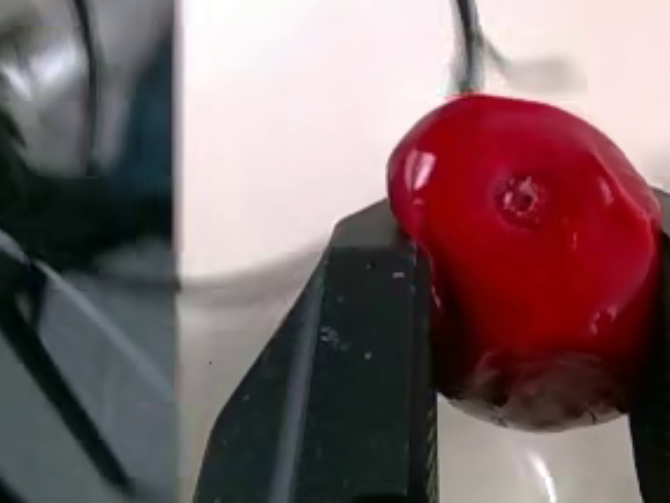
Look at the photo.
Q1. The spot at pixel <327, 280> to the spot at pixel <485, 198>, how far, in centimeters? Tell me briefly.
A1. It's about 1.6 cm.

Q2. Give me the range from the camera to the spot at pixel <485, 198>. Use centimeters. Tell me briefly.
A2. Maybe 7.8 cm.

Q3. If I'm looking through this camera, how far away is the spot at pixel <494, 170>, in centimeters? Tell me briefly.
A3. 7.9 cm or so.

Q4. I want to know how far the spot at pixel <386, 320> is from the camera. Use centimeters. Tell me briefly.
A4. 6.9 cm.

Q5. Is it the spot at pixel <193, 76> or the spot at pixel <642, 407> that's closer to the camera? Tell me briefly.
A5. The spot at pixel <642, 407>, it seems.

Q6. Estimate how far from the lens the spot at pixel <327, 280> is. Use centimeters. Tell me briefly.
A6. Estimated at 7.3 cm.

